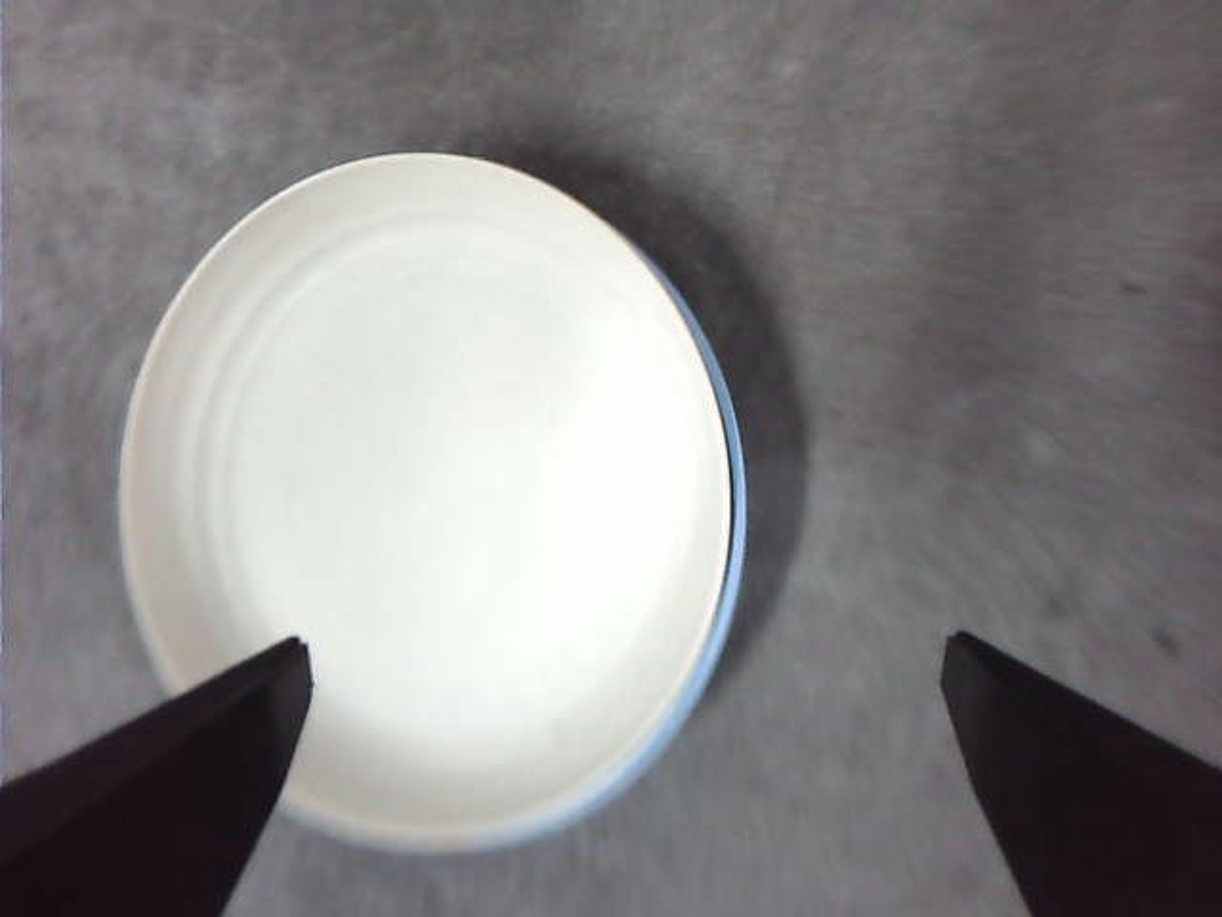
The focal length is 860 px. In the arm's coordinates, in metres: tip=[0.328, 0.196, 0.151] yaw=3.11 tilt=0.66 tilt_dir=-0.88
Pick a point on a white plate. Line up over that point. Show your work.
White plate: at (430, 440)
Where the gripper would land: (836, 610)
Offset right in the image ≈ -0.123 m
Offset up in the image ≈ 0.050 m
Image right, in the arm's axes = (cos(yaw), sin(yaw)) = (cos(3.11), sin(3.11)) = (-1.000, 0.032)
Image up, in the arm's axes = (-sin(yaw), cos(yaw)) = (-0.032, -1.000)
Move = offset right * image right + offset up * image up = -0.123 * (-1.000, 0.032) + 0.050 * (-0.032, -1.000) = (0.121, -0.054) m
New position = tip + move = (0.328, 0.196) + (0.121, -0.054) = (0.449, 0.142) m
Length of the move = sqrt(0.121^2 + (-0.054)^2) = 0.133 m
Lined up to begin with (within 0.02 m)? 0.133 >= 0.02, so no
